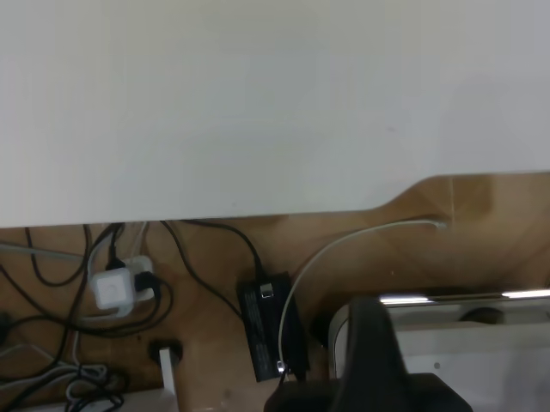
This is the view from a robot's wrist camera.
How far would I have to move to get from the spot at pixel x=502, y=226 to the spot at pixel x=161, y=170 in a straight line in m? Roughly is fine.
Looks like 0.92 meters.
Quick one: depth of the spot at pixel x=163, y=363 in m? Roughly is fine.
I'd say 1.05 meters.
Please identify which of the spot at pixel x=102, y=399 and the spot at pixel x=161, y=170 is nearest the camera.
The closer one is the spot at pixel x=161, y=170.
How far would I have to move to get from the spot at pixel x=286, y=138 to the spot at pixel x=501, y=40 in a straight line in m? Roughly is fine.
Approximately 0.18 meters.
how far is it the spot at pixel x=163, y=363 to the spot at pixel x=257, y=112
In m, please. Roughly is fine.
Just about 0.77 meters.
what is distance of the spot at pixel x=501, y=40 to the camera
In m, please. Roughly is fine.
Roughly 0.42 meters.
At what distance from the camera does the spot at pixel x=286, y=138 appear in m? Roughly is fine.
Its depth is about 0.42 meters.
